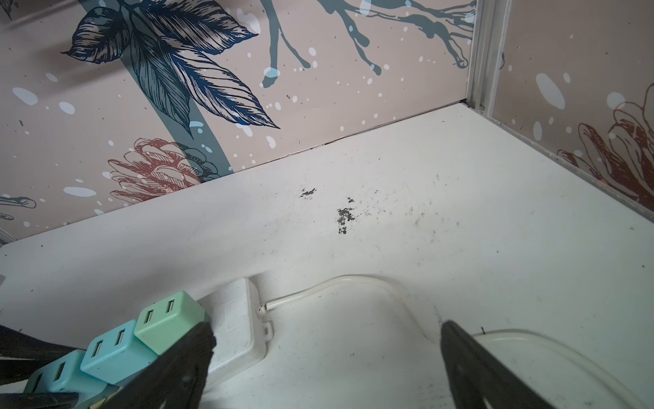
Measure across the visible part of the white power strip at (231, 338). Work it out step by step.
Real size ~ 8.1 cm
Endpoints: (213, 292), (244, 369)
Apparent size = sqrt((244 - 213)**2 + (369 - 292)**2) = 83 px
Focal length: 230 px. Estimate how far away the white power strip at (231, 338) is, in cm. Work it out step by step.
Depth = focal length * real size / apparent size = 230 * 8.1 / 83 = 22.4 cm
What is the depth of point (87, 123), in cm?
47.0
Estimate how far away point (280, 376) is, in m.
0.21
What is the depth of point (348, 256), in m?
0.28
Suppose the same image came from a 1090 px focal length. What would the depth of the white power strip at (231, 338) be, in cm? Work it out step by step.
Depth = focal length * real size / apparent size = 1090 * 8.1 / 83 = 106.4 cm
